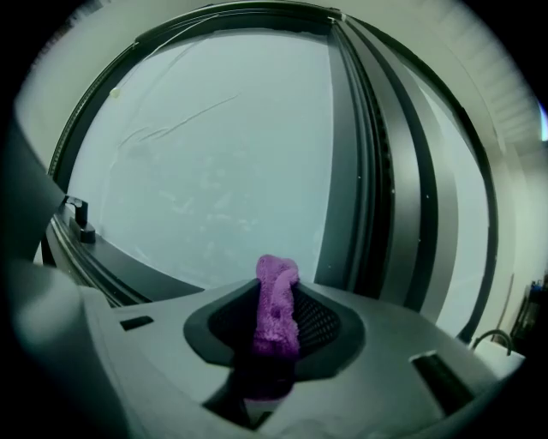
I need to know which of the point at x=175, y=154 and the cloth at x=276, y=303 is farther from the camera.
[a] the cloth at x=276, y=303
[b] the point at x=175, y=154
=> [b] the point at x=175, y=154
I need to know which of the point at x=302, y=173 and the point at x=374, y=165 is farther from the camera.
[a] the point at x=374, y=165
[b] the point at x=302, y=173
=> [b] the point at x=302, y=173
I need to know which of the point at x=185, y=196 and the point at x=261, y=279 is farther from the camera.
[a] the point at x=185, y=196
[b] the point at x=261, y=279
=> [a] the point at x=185, y=196
Please report the distance between the lens and the point at x=236, y=288.
[a] 8.4 cm
[b] 2.4 cm
[c] 4.5 cm
[d] 15.6 cm
=> [a] 8.4 cm
Report the point-to-point distance between the point at x=236, y=288 and the cloth at x=276, y=303.
[a] 3.3 cm
[b] 13.7 cm
[c] 6.7 cm
=> [a] 3.3 cm
In this picture, how far from the camera is the point at x=354, y=289?
[a] 4.4 cm
[b] 8.2 cm
=> [b] 8.2 cm
